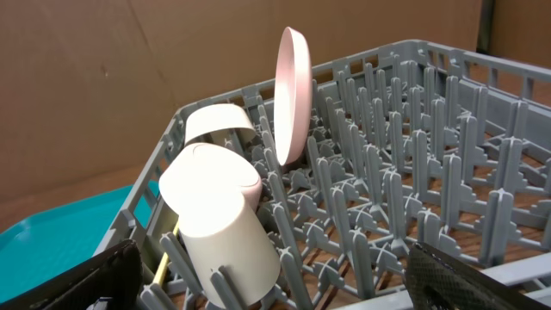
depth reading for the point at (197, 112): 44 centimetres
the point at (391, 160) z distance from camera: 38 centimetres
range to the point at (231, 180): 30 centimetres
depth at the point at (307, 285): 27 centimetres
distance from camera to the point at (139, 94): 57 centimetres
